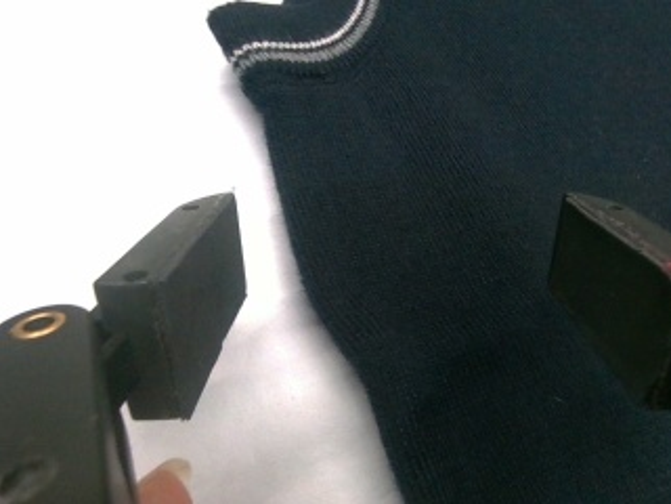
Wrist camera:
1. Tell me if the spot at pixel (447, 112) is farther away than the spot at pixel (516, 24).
no
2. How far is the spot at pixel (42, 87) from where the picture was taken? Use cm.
The camera is 14.3 centimeters from the spot at pixel (42, 87).
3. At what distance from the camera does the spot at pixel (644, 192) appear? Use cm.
That's 14.6 centimeters.
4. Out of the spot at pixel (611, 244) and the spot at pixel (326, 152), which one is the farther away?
It would be the spot at pixel (326, 152).
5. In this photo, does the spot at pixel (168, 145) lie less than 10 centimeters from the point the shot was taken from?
no
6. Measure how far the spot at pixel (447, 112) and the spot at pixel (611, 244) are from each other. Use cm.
They're about 8.0 centimeters apart.
